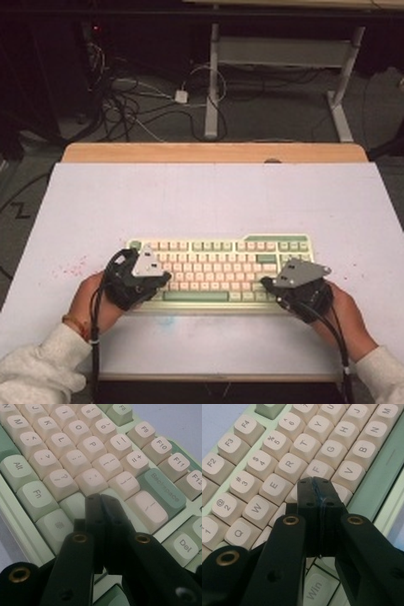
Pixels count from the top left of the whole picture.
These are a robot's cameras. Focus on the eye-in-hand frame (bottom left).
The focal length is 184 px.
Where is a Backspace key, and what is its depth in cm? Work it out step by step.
Position in the image: (161, 490)
Endpoints: (144, 474), (180, 510)
Apparent span = √((180 − 144)² + (510 − 474)²) = 51 px
Actual span ≈ 3.5 cm
Depth = focal length × actual span / apparent span = 184 × 3.5 / 51 = 12.6 cm
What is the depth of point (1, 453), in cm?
11.7
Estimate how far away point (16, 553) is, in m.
0.116
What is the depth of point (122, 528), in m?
0.075
